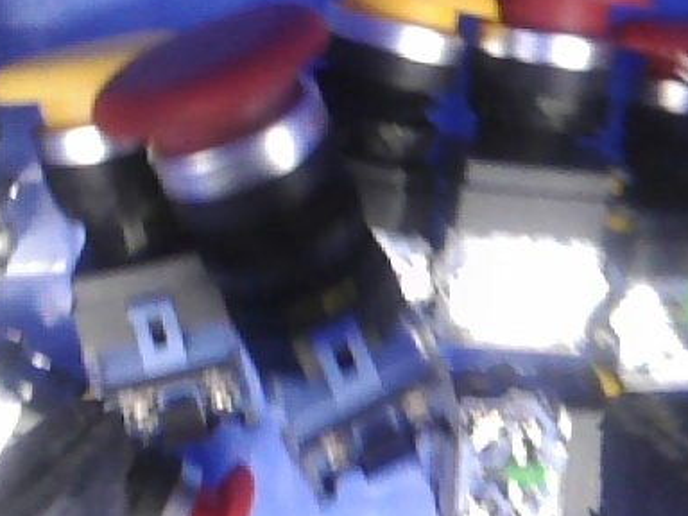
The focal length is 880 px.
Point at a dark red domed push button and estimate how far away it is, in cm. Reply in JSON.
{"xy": [219, 79], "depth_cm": 12.2}
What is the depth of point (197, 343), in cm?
16.9
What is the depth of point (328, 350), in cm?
14.3
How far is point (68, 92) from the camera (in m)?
0.154
